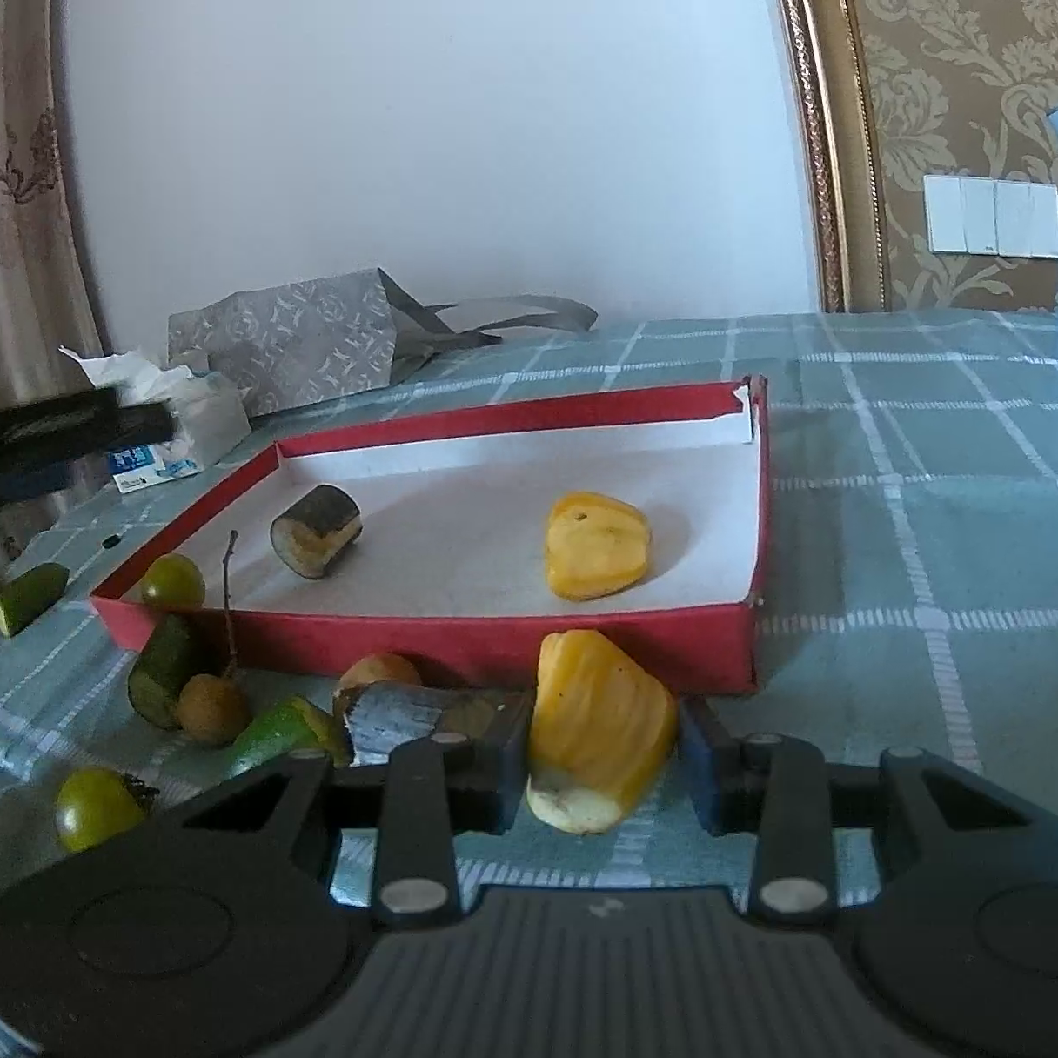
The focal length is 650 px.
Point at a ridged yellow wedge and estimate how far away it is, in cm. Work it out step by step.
Location: (599, 727)
Opposite edges: (590, 834), (614, 644)
Size in the image = √((614 − 590)² + (834 − 644)²) = 192 px
Actual size ≈ 4.1 cm
Depth = focal length × actual size / size in the image = 650 × 4.1 / 192 = 13.9 cm
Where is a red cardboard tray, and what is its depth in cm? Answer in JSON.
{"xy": [737, 558], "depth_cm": 24.8}
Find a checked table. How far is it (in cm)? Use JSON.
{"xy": [1015, 610], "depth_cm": 19.5}
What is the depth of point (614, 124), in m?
0.661
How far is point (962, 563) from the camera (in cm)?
22.3
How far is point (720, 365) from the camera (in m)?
0.473
